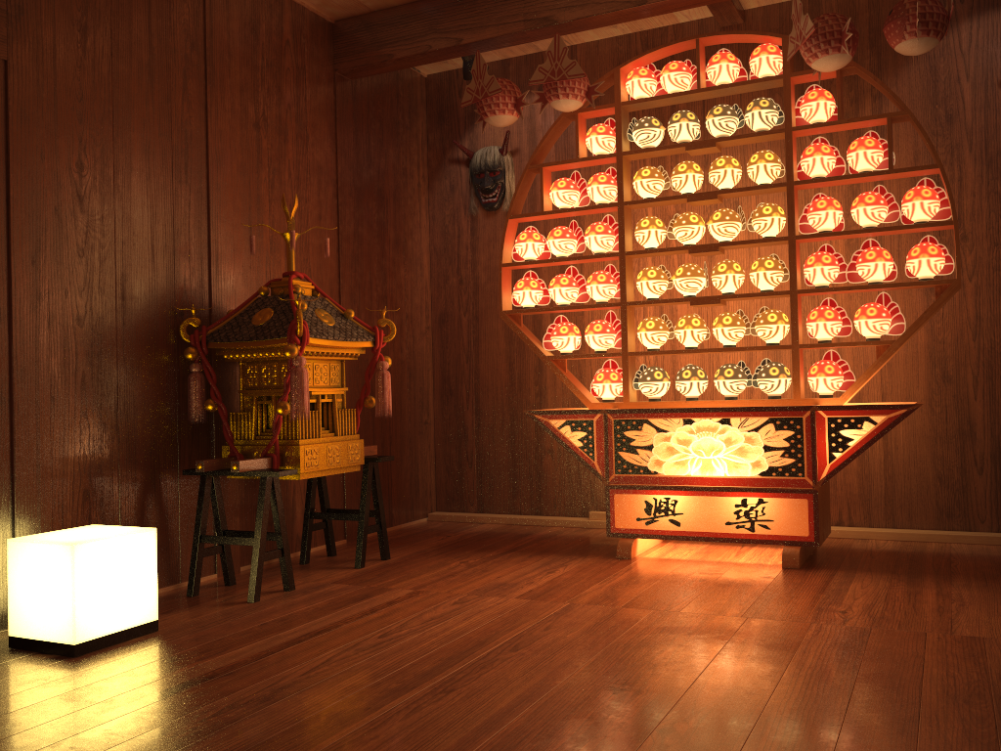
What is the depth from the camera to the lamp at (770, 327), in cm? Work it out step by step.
Opposite edges: (754, 314), (787, 334)
True size parallel to the image plane ~ 15.8 cm
Size in pixels = sqrt((787 - 754)**2 + (334 - 314)**2) = 39 px
Focal length ~ 860 px
Distance = focal length * true size / size in pixels = 860 * 15.8 / 39 = 348.4 cm
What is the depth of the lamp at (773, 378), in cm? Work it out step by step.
Opposite edges: (756, 366), (787, 389)
True size parallel to the image plane ~ 15.8 cm
Size in pixels = sqrt((787 - 756)**2 + (389 - 366)**2) = 39 px
Distance = focal length * true size / size in pixels = 860 * 15.8 / 39 = 348.4 cm
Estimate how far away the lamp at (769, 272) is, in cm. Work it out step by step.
Opposite edges: (752, 283), (784, 262)
True size parallel to the image plane ~ 15.9 cm
Size in pixels = sqrt((784 - 752)**2 + (283 - 262)**2) = 38 px
Distance = focal length * true size / size in pixels = 860 * 15.9 / 38 = 359.8 cm
